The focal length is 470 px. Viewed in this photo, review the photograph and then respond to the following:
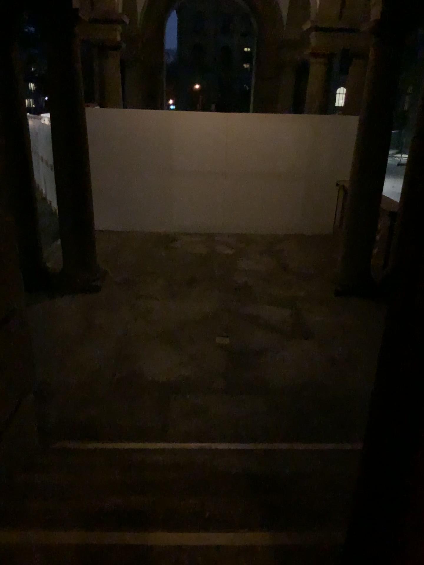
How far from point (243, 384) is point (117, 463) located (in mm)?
1615

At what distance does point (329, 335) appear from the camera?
495 centimetres

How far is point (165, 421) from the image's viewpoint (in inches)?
139

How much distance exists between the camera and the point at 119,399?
381cm

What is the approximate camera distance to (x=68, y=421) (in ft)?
11.4

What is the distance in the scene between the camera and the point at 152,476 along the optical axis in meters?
2.47

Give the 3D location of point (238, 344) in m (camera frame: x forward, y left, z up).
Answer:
(4.74, -0.28, -0.69)

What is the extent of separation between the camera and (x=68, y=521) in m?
1.91

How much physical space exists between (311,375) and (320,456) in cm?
133

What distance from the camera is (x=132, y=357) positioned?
4.44 metres

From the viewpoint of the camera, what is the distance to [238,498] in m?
2.17

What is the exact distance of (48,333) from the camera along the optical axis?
15.9 ft

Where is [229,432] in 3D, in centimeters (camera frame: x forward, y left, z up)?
(341, -14, -114)

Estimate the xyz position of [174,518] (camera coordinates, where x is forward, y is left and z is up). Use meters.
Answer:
(1.92, 0.15, -1.00)
